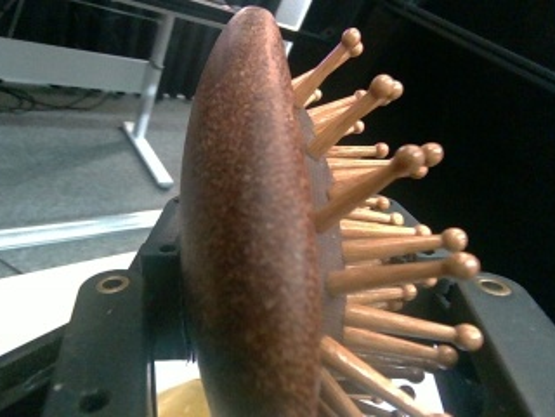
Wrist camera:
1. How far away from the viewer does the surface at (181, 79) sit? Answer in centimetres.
223cm.
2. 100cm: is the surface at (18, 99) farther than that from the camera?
Yes.
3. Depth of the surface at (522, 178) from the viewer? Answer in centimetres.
104cm.
